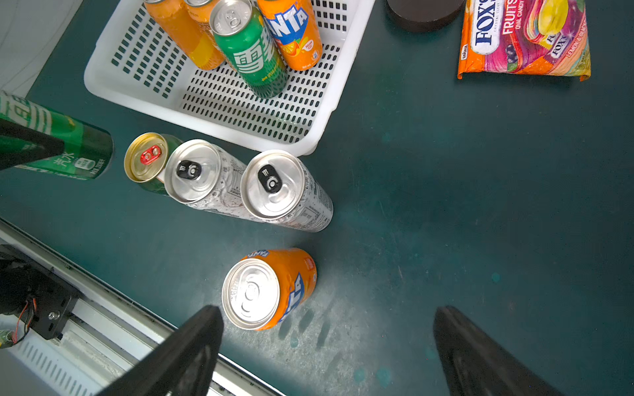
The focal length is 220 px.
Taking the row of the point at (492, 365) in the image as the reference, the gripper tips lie above it.
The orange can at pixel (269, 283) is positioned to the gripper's left.
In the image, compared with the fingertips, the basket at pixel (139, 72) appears higher.
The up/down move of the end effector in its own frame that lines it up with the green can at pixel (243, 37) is 12.5 centimetres up.
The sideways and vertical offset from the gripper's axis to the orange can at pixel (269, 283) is 4.7 centimetres to the left and 6.3 centimetres down.
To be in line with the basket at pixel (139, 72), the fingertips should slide 28.5 centimetres to the left.
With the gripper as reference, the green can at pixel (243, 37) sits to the left.
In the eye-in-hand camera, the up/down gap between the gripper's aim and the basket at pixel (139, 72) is 9.2 centimetres up.
